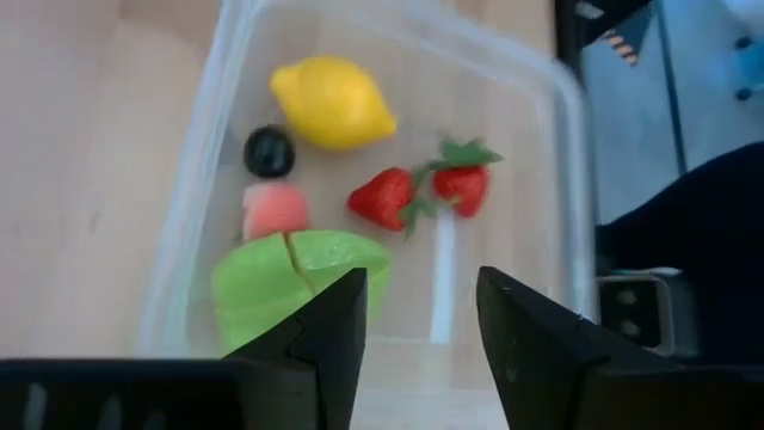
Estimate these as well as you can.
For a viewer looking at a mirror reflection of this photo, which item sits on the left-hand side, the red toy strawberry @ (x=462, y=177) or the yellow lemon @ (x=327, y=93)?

The red toy strawberry

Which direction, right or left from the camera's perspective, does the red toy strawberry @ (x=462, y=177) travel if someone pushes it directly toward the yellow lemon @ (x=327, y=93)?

Left

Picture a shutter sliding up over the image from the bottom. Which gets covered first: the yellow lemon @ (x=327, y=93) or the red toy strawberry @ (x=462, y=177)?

The red toy strawberry

